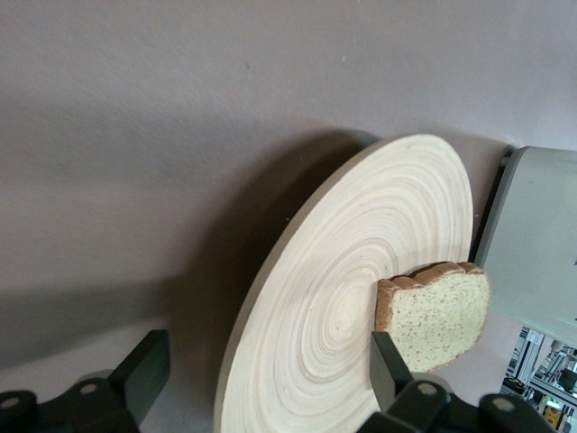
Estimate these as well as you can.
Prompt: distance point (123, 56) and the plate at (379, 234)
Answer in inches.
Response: ~8.0 in

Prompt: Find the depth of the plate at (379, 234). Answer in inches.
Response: It's 10.6 in away.

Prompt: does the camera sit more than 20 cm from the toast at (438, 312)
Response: yes

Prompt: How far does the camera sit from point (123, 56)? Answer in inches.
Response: Looks like 5.5 in.

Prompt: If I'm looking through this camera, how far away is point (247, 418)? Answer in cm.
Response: Depth: 20.7 cm.

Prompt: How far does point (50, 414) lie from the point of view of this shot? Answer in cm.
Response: Somewhere near 10.1 cm.

